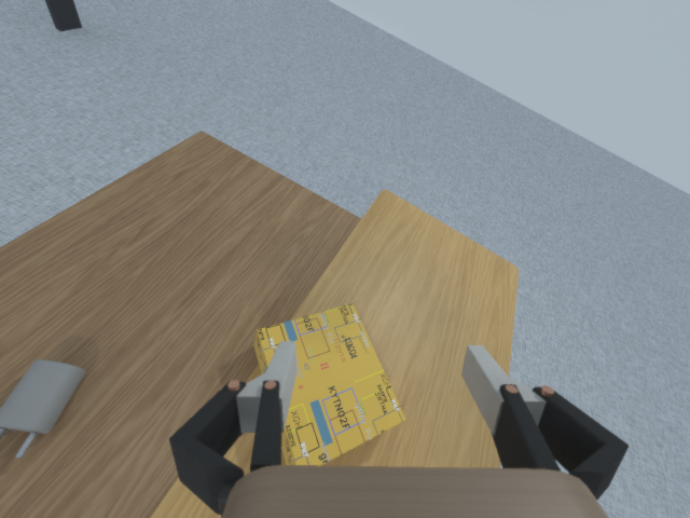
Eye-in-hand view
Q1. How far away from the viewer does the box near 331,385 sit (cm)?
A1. Somewhere near 26.0 cm.

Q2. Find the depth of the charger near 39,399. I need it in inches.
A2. I'd estimate 8.4 in.

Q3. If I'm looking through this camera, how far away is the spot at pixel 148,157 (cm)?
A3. Roughly 151.6 cm.

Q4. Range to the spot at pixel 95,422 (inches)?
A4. It's 9.2 in away.

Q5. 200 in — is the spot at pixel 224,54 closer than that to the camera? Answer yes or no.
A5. yes

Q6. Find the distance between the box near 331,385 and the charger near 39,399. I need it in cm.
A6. About 21.1 cm, straight-line.

